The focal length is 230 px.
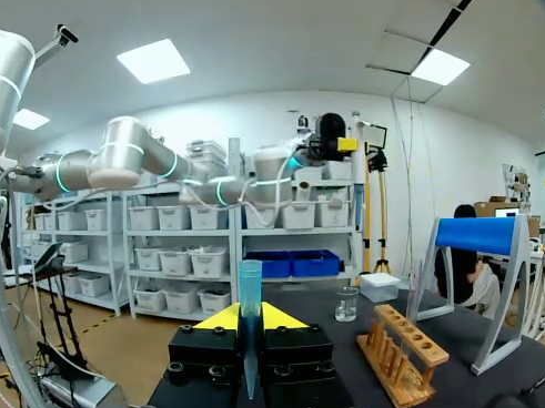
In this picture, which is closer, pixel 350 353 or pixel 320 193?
pixel 350 353

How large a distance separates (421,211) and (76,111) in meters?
4.859

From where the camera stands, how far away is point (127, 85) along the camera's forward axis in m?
2.130

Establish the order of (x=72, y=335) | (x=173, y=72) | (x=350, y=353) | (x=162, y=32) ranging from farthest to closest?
(x=173, y=72)
(x=162, y=32)
(x=72, y=335)
(x=350, y=353)

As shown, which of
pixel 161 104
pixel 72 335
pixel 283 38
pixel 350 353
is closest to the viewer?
pixel 350 353

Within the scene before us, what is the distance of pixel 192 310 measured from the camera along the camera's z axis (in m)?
2.060

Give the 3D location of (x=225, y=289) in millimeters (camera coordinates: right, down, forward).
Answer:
(-474, 885, 2269)

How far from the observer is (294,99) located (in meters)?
2.679

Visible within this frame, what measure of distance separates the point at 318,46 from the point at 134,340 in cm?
320.2

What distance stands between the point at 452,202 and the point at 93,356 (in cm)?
430.4

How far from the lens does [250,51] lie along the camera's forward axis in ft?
6.373

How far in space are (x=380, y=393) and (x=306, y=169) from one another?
1.961m

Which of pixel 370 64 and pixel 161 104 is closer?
pixel 370 64

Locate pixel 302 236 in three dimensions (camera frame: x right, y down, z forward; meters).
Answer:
(0.333, 0.357, 2.559)

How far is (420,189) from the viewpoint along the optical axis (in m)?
2.564

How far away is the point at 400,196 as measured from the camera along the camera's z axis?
254.8 cm

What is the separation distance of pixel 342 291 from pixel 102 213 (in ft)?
8.393

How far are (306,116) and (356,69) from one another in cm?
85.5

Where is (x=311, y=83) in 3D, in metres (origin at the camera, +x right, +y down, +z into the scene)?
(0.487, -1.448, 2.533)

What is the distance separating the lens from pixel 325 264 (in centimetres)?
194.0

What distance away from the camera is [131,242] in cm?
242.9

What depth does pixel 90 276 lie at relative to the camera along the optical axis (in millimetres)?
2245

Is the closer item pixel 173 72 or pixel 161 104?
pixel 173 72
